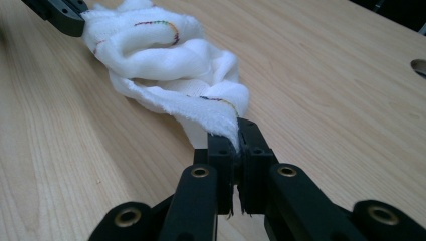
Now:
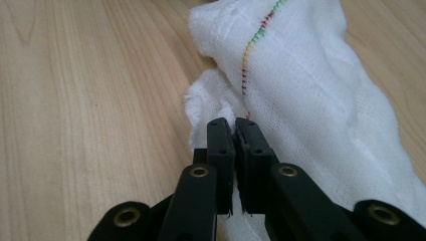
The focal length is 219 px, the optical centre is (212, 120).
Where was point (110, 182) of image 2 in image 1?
[66, 148]
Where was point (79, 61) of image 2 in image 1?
[36, 85]
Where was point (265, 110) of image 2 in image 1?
[163, 81]
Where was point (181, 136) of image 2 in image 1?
[115, 114]
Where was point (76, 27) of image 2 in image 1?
[31, 65]
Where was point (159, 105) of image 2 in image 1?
[98, 100]
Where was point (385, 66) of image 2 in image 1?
[257, 51]
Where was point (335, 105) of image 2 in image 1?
[198, 66]
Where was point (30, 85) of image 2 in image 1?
[0, 104]
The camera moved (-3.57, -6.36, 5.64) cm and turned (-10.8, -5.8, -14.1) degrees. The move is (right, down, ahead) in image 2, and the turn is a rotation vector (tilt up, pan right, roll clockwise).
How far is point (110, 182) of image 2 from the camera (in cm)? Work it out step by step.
Match in image 1: (66, 148)
Lens distortion: small
Corrected for the turn = (66, 148) rotated by (10.8, 5.8, 14.1) degrees = (98, 75)
Disparity in y = 75 - 182 = -107 px
Pixels from centre = 75 - 120 = -45 px
Depth = (focal length · move down - pixels from centre · move ahead) / disparity = (219 · (-6.36) - (-45) · 5.64) / (-107) = (-1392.84 - (-253.8)) / (-107) = -1139.04 / (-107) = 10.6 cm
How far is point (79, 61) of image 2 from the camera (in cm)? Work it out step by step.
Match in image 1: (36, 85)
Lens distortion: small
Corrected for the turn = (36, 85) rotated by (10.8, 5.8, 14.1) degrees = (78, 5)
Disparity in y = 5 - 61 = -56 px
Pixels from centre = 5 - 120 = -115 px
Depth = (focal length · move down - pixels from centre · move ahead) / disparity = (219 · (-6.36) - (-115) · 5.64) / (-56) = (-1392.84 - (-648.6)) / (-56) = -744.24 / (-56) = 13.3 cm
